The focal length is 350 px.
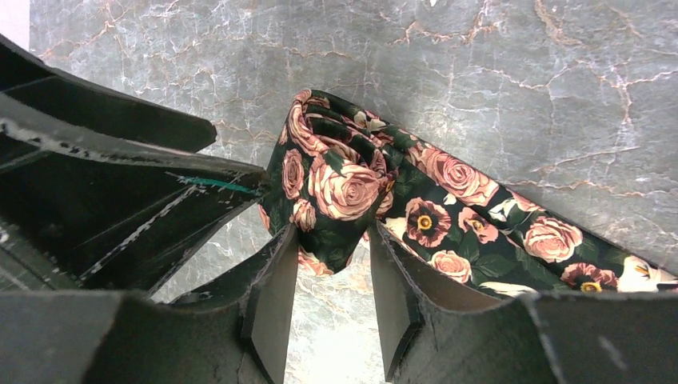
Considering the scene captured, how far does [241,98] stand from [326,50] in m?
0.072

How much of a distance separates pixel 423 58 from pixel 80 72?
0.349 meters

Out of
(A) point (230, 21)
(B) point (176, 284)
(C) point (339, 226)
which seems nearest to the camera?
(C) point (339, 226)

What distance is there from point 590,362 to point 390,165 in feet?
0.478

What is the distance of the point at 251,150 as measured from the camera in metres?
0.233

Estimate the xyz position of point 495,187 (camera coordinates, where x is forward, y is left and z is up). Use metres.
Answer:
(0.154, -0.071, 0.002)

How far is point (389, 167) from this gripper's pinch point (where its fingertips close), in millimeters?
47

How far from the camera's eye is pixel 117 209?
0.116 meters

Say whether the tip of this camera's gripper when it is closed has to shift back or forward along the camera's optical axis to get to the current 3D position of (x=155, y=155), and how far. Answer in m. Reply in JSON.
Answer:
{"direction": "back", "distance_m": 0.035}

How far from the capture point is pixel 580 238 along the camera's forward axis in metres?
0.138

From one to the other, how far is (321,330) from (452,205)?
11.8 centimetres

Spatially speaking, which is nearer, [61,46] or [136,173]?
[136,173]

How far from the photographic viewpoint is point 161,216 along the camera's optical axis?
126 mm

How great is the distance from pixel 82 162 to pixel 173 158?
2.7 centimetres

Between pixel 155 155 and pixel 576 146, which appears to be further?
pixel 576 146

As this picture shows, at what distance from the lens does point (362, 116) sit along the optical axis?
0.182 meters

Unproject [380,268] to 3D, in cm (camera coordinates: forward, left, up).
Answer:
(11.3, -1.4, -2.5)

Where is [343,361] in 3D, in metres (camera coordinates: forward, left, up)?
(0.213, -0.004, -0.104)

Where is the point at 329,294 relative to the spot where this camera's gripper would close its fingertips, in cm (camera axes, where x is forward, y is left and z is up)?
(6.3, 0.4, -4.5)

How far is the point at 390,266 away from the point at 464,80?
10.5 centimetres

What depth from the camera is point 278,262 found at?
0.101 meters

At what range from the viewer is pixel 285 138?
0.514ft

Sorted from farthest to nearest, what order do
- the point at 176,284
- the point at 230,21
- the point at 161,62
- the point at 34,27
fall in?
the point at 34,27
the point at 176,284
the point at 161,62
the point at 230,21

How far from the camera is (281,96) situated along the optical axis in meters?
0.215

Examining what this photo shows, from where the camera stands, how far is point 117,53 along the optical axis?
0.999 feet

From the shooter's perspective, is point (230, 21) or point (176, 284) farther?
point (176, 284)

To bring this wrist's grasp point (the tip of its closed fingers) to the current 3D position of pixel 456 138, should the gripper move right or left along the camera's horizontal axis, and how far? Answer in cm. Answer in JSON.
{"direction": "right", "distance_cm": 5.8}
